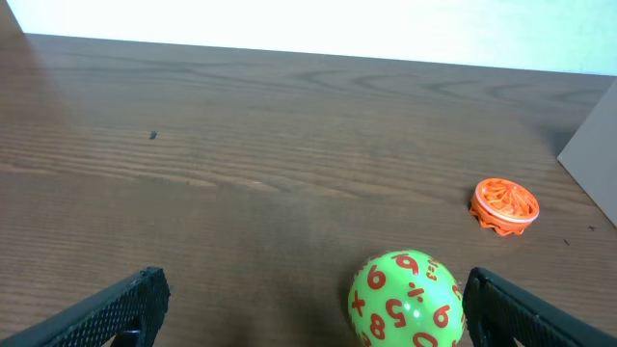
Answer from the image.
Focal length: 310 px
From the camera's view, to catch the orange toy before it topples sideways into the green ball, put the support on its right or left side?
a) left
b) right
a)
From the camera's view, to catch the orange toy before it topples sideways into the green ball, put the support on its left or right side?
a) left
b) right
a)
If a depth cutoff kept only the closer of the green ball and the orange toy, would the green ball be kept?
a) no
b) yes
b)
If the green ball were put where the orange toy is and the orange toy where the green ball is, would the orange toy be moving away from the camera?
a) yes
b) no
b)
